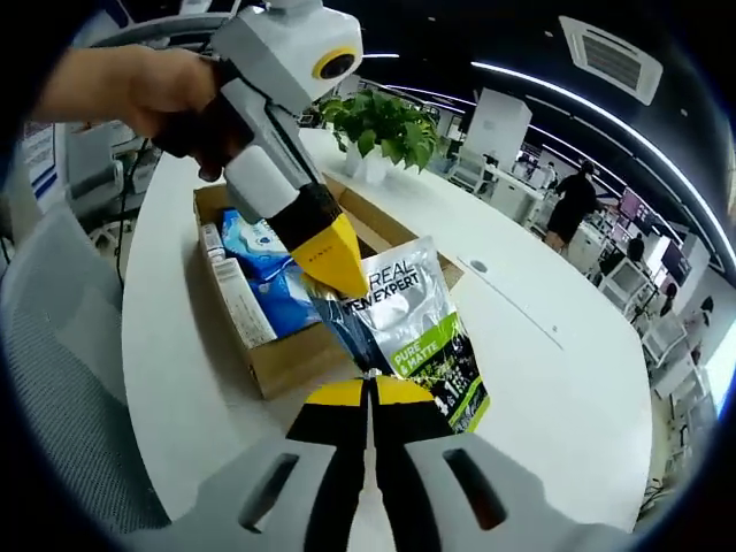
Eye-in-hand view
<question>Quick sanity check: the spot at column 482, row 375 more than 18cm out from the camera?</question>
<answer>yes</answer>
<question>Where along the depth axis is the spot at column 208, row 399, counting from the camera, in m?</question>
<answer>Roughly 0.161m from the viewpoint.</answer>
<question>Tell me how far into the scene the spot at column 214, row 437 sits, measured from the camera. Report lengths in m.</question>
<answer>I'd estimate 0.137m.</answer>
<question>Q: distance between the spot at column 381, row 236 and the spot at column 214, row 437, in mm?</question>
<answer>Estimated: 386mm.</answer>
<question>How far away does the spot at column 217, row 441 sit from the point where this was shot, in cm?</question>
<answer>13.6cm.</answer>
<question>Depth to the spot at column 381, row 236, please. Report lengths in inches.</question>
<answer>The camera is 16.8in from the spot at column 381, row 236.</answer>
